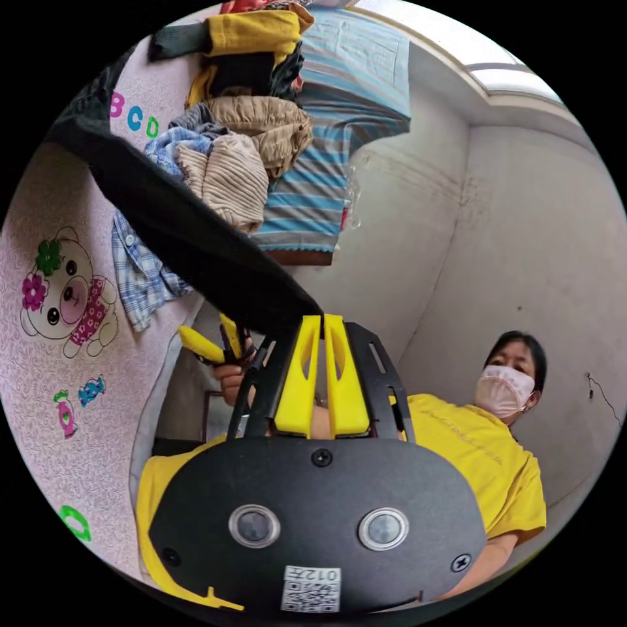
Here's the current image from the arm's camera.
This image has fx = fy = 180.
range to pixel [343, 307] (cm) ... 156.1
viewer distance to pixel [386, 286] (cm) ... 155.1
distance from camera to pixel [258, 222] (cm) ... 43.5
farther item, pixel [320, 180] vs pixel [270, 156] ... pixel [320, 180]
camera depth of pixel [360, 320] (cm) ... 165.8
real distance pixel [266, 213] to pixel [258, 222] (cm) ... 35.1
pixel [266, 213] observed depth (cm) ... 71.2
Distance (pixel [270, 156], pixel [360, 320]) (cm) ... 143.0
